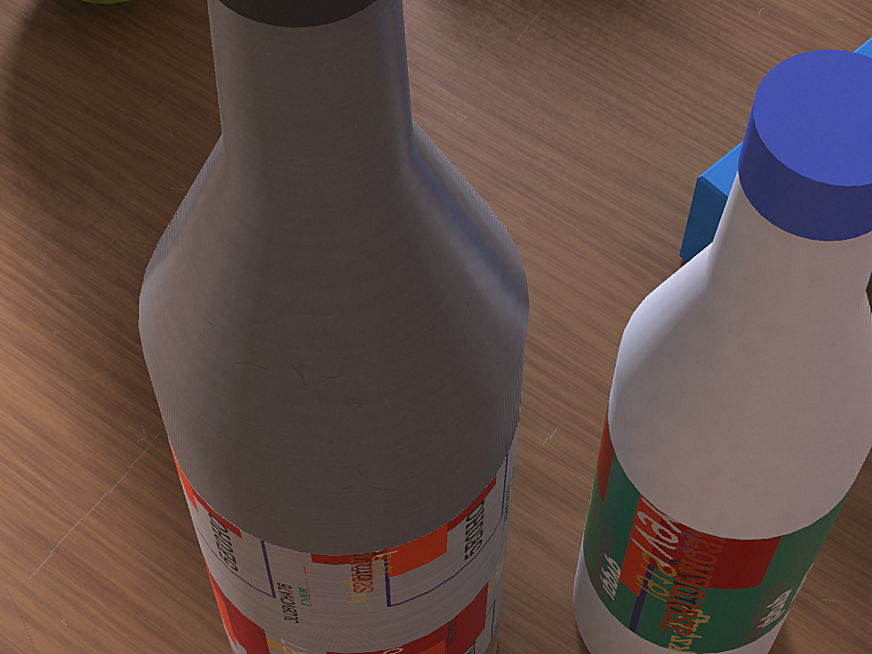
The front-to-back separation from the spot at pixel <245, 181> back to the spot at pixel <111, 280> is 27.5 cm.
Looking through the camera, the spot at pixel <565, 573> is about 49.8 cm away.
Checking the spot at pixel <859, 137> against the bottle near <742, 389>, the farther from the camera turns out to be the bottle near <742, 389>.
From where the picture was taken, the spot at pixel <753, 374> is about 33.9 cm away.
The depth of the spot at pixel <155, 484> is 51.3 cm.
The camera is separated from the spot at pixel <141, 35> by 60.3 cm.
